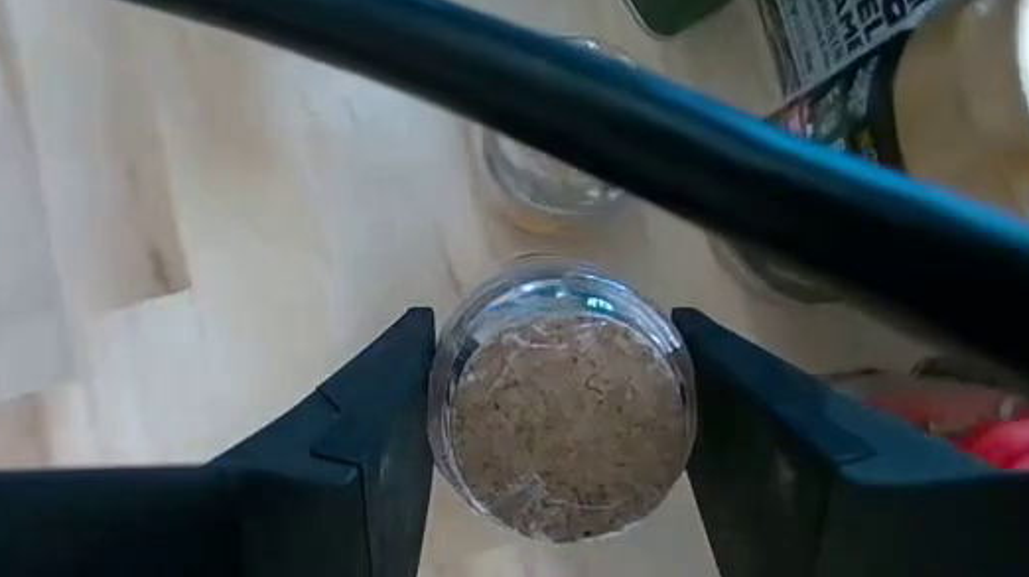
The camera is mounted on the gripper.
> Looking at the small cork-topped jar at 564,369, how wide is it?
Roughly 36 millimetres.
